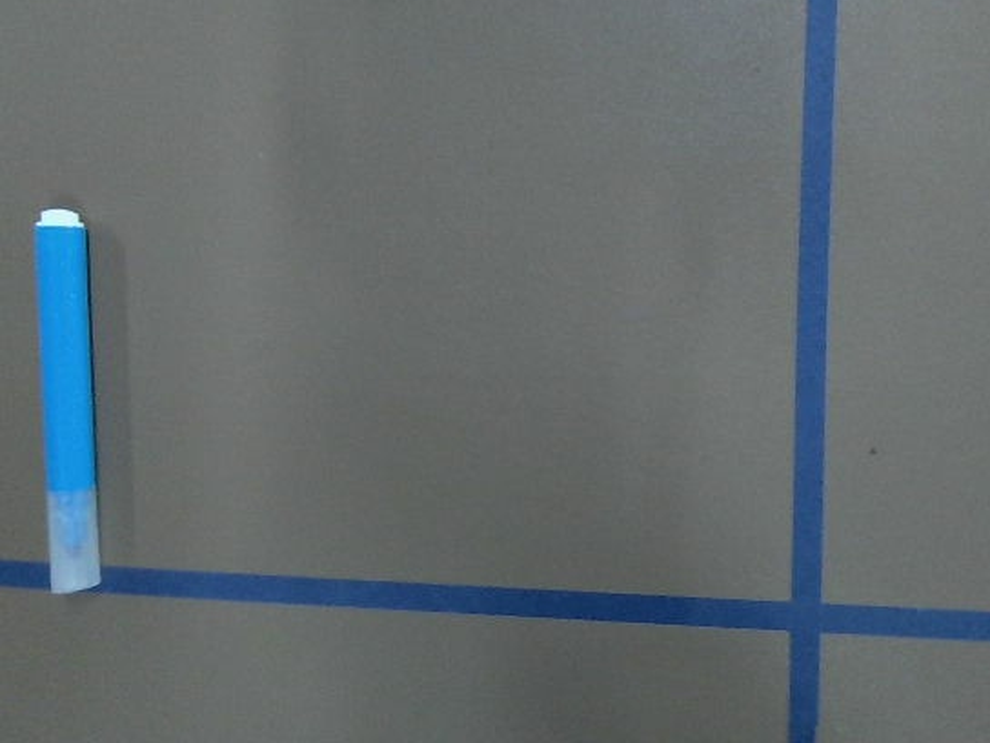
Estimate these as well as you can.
Operator: From where this photo was taken, how far away is the marker?
Robot: Approx. 29.2 cm.
Operator: So how long's the marker?
Robot: Approx. 13.6 cm.
